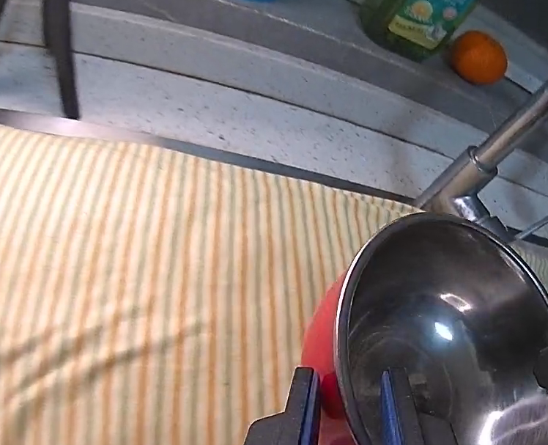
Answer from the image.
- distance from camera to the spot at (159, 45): 39 centimetres
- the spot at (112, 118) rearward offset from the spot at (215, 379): 13 centimetres
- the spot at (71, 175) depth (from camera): 28 centimetres
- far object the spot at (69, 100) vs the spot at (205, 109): The spot at (205, 109)
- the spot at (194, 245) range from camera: 28 centimetres
